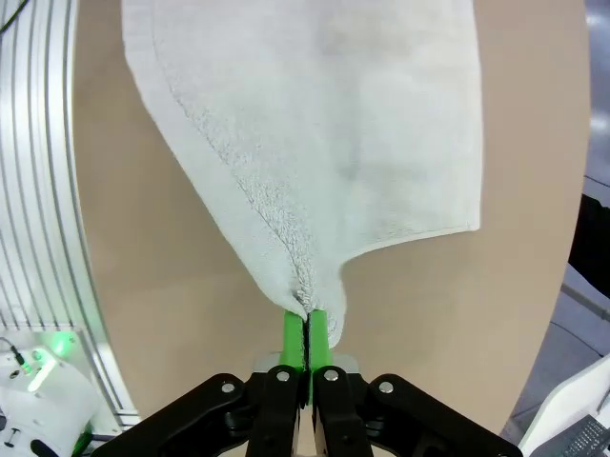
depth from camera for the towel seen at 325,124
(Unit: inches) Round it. about 10 in
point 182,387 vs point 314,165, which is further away point 182,387
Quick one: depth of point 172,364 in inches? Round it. about 13 in
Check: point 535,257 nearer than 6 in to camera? no
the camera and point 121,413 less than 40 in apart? yes
